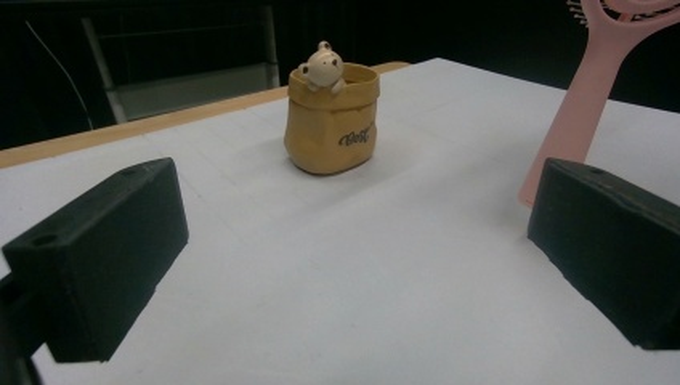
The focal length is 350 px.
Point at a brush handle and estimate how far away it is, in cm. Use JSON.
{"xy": [568, 113], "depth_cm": 20.2}
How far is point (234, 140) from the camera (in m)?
0.365
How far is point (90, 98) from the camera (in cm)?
141.0
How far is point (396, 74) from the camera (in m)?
0.576
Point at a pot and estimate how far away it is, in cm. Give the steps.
Position in the image: (331, 127)
Edges: (327, 174), (336, 53)
Size in the image = √((336 - 327)² + (174 - 53)²) = 121 px
Physical size ≈ 9.8 cm
Depth = focal length · physical size / size in the image = 350 · 9.8 / 121 = 28.3 cm
